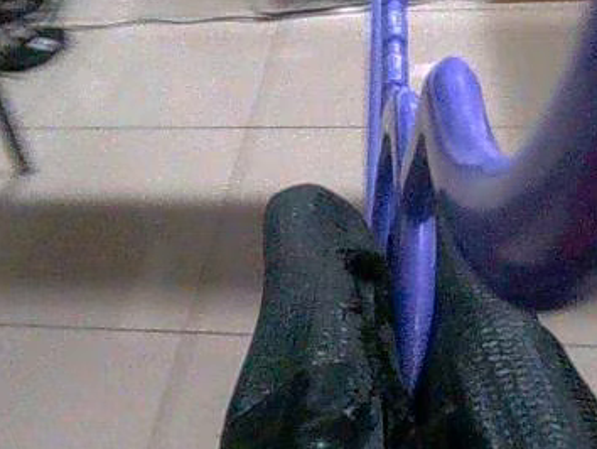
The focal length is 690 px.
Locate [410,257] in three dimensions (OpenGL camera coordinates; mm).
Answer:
(12, -4, -76)

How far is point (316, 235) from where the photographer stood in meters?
0.077

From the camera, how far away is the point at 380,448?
5.9 centimetres

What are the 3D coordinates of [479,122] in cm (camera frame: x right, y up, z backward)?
(1.9, 1.1, -7.2)

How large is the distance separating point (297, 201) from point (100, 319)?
1.029 meters

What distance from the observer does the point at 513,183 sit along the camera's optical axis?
6.6 centimetres

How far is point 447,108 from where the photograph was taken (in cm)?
7.2

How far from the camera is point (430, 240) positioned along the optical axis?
0.075m

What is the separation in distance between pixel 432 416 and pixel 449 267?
0.016m

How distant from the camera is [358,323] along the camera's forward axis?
0.066 m

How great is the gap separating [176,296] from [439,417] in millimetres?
1032

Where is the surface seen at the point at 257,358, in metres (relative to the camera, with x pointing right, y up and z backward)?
(-0.004, -0.013, -0.066)

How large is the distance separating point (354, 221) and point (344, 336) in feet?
0.065

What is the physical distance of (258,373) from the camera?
64 millimetres

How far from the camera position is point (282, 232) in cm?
7.9

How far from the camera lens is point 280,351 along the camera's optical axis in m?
0.064

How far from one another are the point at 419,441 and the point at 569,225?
2.5cm
